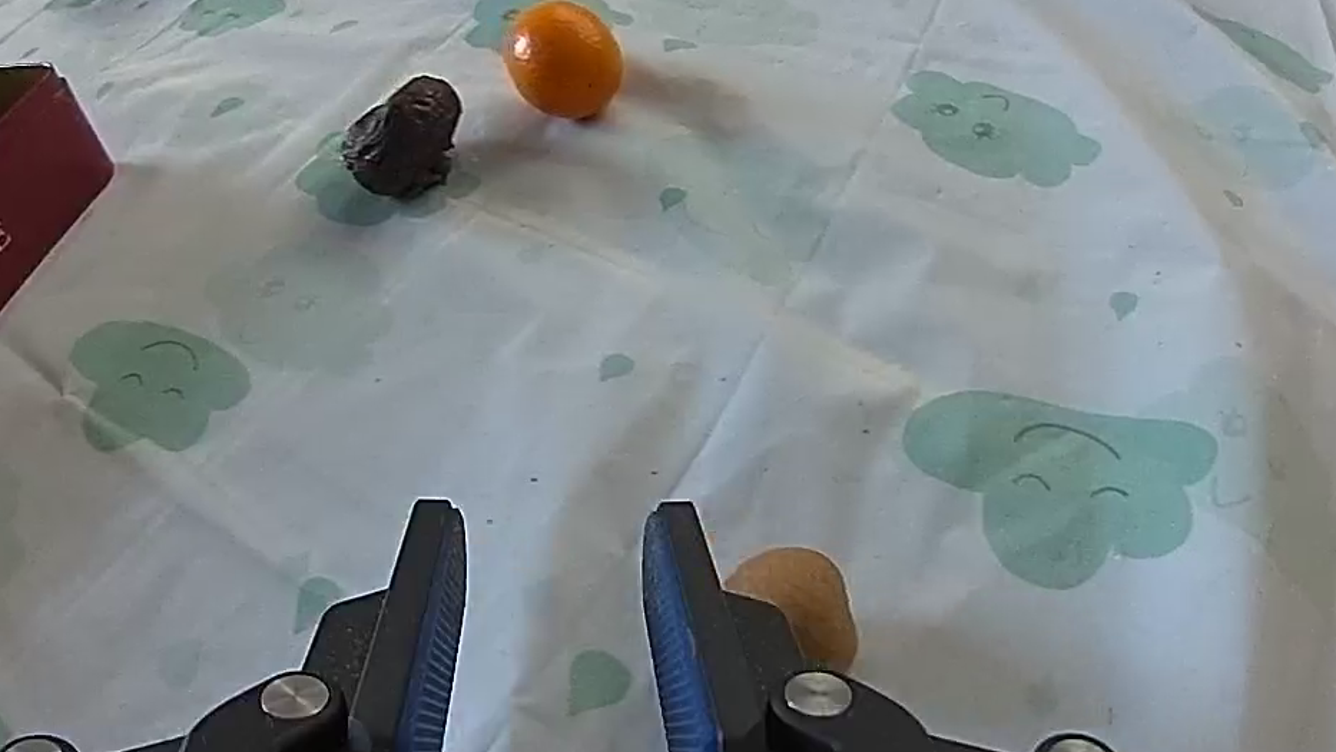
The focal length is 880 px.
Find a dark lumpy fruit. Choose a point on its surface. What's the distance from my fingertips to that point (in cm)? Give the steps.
Where the fingertips would meet: at (558, 546), depth ≈ 12.9 cm
Dark lumpy fruit: at (404, 153), depth ≈ 24.6 cm
Forward = object depth − fingertip depth = 24.6 − 12.9 = 11.7 cm
Right of the fingertips ≈ -4.3 cm
Down from the fingertips ≈ -7.9 cm
Distance = √(forward² + right² + down²) = √(11.7² + (-4.3)² + (-7.9)²) = 14.8 cm
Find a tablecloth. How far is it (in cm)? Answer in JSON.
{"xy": [985, 219], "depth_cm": 21.0}
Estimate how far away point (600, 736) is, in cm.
14.3
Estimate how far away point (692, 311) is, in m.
0.208
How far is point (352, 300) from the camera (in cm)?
23.5
